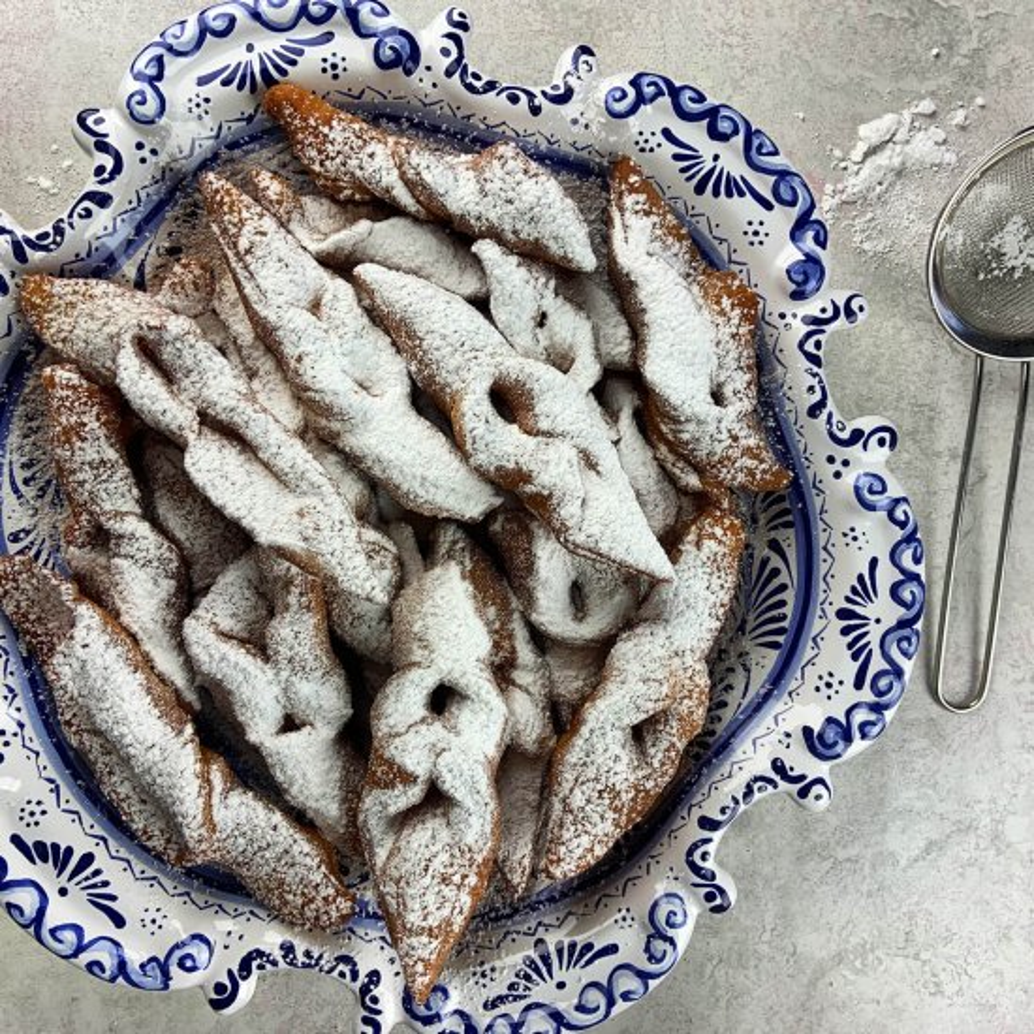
If I'm looking through this camera, how far away is the spot at pixel (x=429, y=405)?
Answer:
48.4 centimeters
How far does the twisted fried pastry at (x=435, y=769) lie from the point of view of this shot?
Answer:
46.4 centimeters
So how far away from us is the spot at pixel (x=241, y=828) in this picture?
Answer:
48.3 centimeters
Find the distance between the spot at pixel (x=982, y=113) and the camera.
Answer:
56.3 centimeters
Estimate how far from the lens the spot at pixel (x=89, y=435) is.
Answer:
47.3 centimeters
